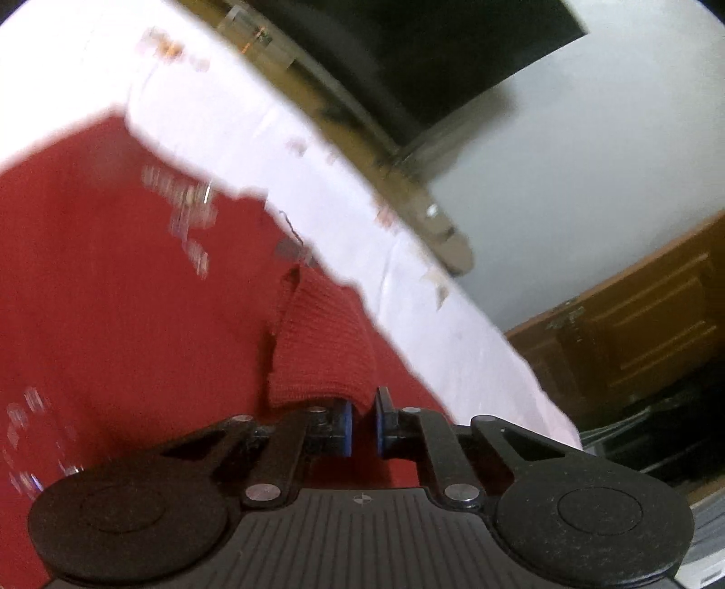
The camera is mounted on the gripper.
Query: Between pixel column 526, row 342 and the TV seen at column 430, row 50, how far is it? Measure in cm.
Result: Straight line: 121.1 centimetres.
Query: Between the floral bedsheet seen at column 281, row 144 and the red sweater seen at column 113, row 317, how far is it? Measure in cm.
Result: Straight line: 30.8 centimetres.
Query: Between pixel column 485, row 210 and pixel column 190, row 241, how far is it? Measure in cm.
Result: Straight line: 120.4 centimetres.
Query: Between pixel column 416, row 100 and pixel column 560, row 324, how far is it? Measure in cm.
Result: Straight line: 107.5 centimetres.
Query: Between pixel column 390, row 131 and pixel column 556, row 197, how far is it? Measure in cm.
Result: Straight line: 71.6 centimetres.
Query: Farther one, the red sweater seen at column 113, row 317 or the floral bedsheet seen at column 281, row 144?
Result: The floral bedsheet, by depth.
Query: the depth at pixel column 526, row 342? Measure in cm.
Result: I'd say 137.8 centimetres.
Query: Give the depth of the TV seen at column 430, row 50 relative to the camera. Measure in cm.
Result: Estimated at 66.6 centimetres.
